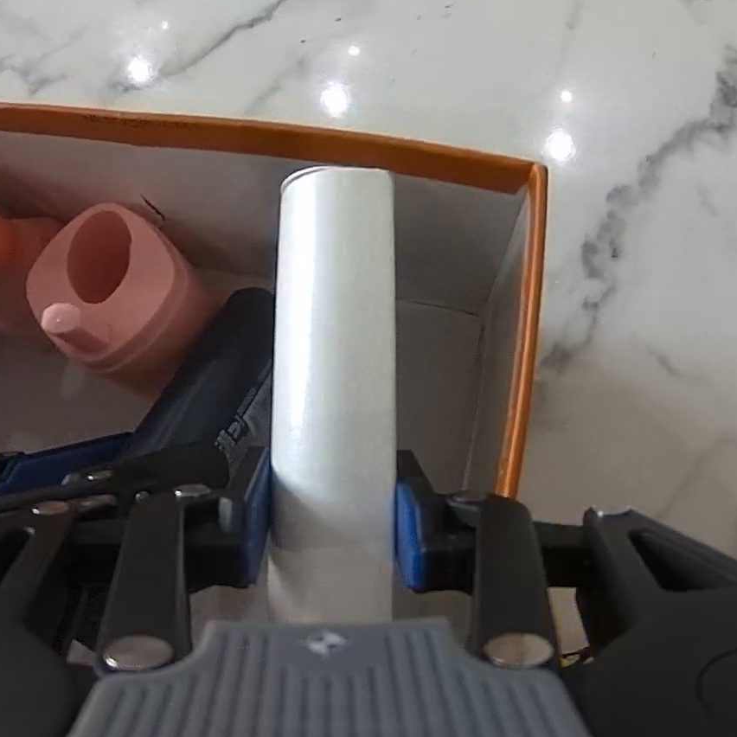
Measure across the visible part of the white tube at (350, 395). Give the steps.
Real span ≈ 2.4 cm
Edges: (273, 394), (395, 396)
Apparent span = √((395 − 273)² + (396 − 394)²) = 122 px
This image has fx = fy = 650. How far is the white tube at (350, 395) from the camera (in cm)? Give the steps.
Depth = focal length × real span ÷ apparent span = 650 × 2.4 ÷ 122 = 12.8 cm
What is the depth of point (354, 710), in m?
0.05
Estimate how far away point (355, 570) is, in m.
0.12
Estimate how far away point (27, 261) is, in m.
0.22
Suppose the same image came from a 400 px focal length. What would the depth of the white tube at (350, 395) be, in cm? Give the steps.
Depth = focal length × real span ÷ apparent span = 400 × 2.4 ÷ 122 = 7.9 cm
